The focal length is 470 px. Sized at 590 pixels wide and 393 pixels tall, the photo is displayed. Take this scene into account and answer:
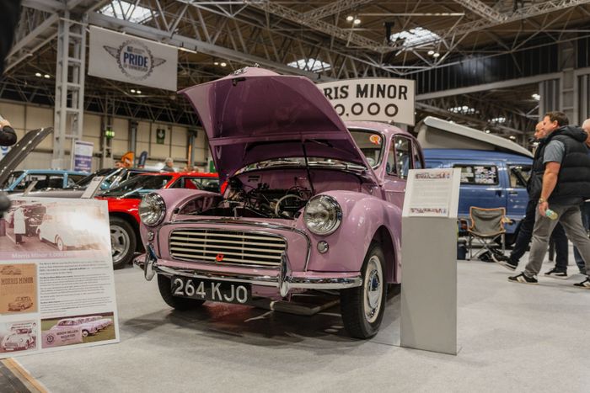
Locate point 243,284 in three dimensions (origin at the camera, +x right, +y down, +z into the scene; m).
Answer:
(-0.33, 0.55, 2.93)

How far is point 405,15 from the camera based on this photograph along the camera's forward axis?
14852 mm

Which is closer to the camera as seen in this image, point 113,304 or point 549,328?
point 113,304

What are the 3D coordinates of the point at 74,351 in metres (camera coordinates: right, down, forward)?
(-1.35, 0.95, 2.85)

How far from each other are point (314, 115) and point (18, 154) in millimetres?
2044

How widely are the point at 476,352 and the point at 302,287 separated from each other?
1222 mm

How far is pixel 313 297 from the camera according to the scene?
160 inches

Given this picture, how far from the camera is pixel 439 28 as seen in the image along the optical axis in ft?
55.5

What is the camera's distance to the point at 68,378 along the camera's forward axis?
2.42m

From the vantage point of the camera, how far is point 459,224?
8.52 meters

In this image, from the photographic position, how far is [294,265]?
9.57ft

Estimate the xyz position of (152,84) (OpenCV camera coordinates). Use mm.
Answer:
(-3758, -2967, 12328)

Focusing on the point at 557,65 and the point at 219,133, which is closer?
the point at 219,133

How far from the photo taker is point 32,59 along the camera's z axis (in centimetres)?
2172

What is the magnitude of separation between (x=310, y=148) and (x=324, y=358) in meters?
1.87

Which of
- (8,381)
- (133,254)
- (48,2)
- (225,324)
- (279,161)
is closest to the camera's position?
(8,381)

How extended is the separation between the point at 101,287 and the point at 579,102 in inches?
761

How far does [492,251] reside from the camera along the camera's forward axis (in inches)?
291

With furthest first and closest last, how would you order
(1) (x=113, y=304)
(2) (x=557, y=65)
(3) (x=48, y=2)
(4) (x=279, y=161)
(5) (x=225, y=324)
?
(2) (x=557, y=65), (3) (x=48, y=2), (4) (x=279, y=161), (5) (x=225, y=324), (1) (x=113, y=304)

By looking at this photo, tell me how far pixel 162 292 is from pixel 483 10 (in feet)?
42.7

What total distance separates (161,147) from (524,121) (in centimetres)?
2442

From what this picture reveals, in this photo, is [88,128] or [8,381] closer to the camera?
[8,381]

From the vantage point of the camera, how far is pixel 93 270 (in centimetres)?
288
